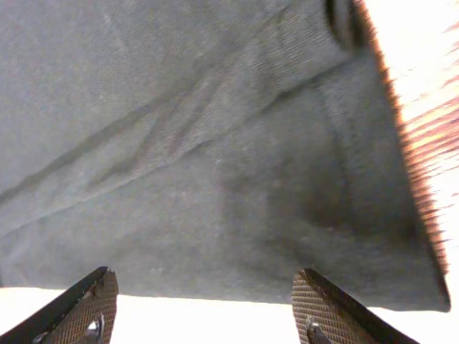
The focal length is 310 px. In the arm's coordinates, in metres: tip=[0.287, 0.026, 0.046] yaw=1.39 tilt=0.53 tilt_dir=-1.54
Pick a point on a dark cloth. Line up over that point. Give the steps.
Dark cloth: pixel (169, 129)
Going straight down, the gripper lands at: (267, 194)
Gap right in the picture ≈ -0.050 m
Gap up in the picture ≈ 0.020 m
Picture right, in the arm's axes = (cos(yaw), sin(yaw)) = (cos(1.39), sin(1.39)) = (0.180, 0.984)
Picture up, in the arm's axes = (-sin(yaw), cos(yaw)) = (-0.984, 0.180)
Move = gap right * picture right + gap up * picture up = -0.050 * (0.180, 0.984) + 0.020 * (-0.984, 0.180) = (-0.029, -0.046) m
Target = tip + move = (0.287, 0.026) + (-0.029, -0.046) = (0.258, -0.020) m
Distance to move = sqrt((-0.029)^2 + (-0.046)^2) = 0.054 m
Lined up to begin with (within 0.02 m)? 0.054 >= 0.02, so no
